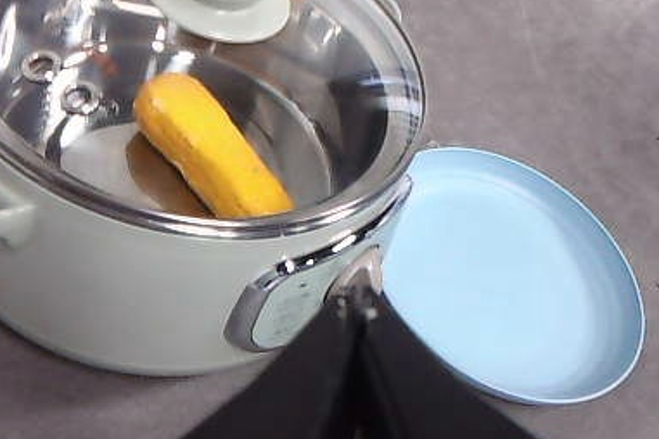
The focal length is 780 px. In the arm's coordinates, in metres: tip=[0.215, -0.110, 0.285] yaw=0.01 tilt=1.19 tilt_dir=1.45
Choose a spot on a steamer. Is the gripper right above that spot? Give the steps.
Steamer: at (137, 277)
Going straight down, the gripper lands: below the image
Gap right in the image ≈ -0.041 m
Gap up in the image ≈ 0.123 m
Image right, in the arm's axes = (cos(yaw), sin(yaw)) = (cos(0.01), sin(0.01)) = (1.000, 0.010)
Image up, in the arm's axes = (-sin(yaw), cos(yaw)) = (-0.010, 1.000)
Move = gap right × image right + gap up × image up = -0.041 × (1.000, 0.010) + 0.123 × (-0.010, 1.000) = (-0.042, 0.123) m
Goal = tip + move = (0.215, -0.110) + (-0.042, 0.123) = (0.173, 0.013) m
Length of the move = √((-0.042)² + 0.123²) = 0.130 m
Lined up (within 0.02 m)? 0.130 ≥ 0.02, so no
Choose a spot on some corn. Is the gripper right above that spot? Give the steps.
Corn: at (208, 149)
Going straight down, the gripper lands: below the image
Gap right in the image ≈ -0.022 m
Gap up in the image ≈ 0.217 m
Image right, in the arm's axes = (cos(yaw), sin(yaw)) = (cos(0.01), sin(0.01)) = (1.000, 0.010)
Image up, in the arm's axes = (-sin(yaw), cos(yaw)) = (-0.010, 1.000)
Move = gap right × image right + gap up × image up = -0.022 × (1.000, 0.010) + 0.217 × (-0.010, 1.000) = (-0.024, 0.217) m
Goal = tip + move = (0.215, -0.110) + (-0.024, 0.217) = (0.191, 0.107) m
Length of the move = √((-0.024)² + 0.217²) = 0.218 m
Lined up (within 0.02 m)? 0.218 ≥ 0.02, so no
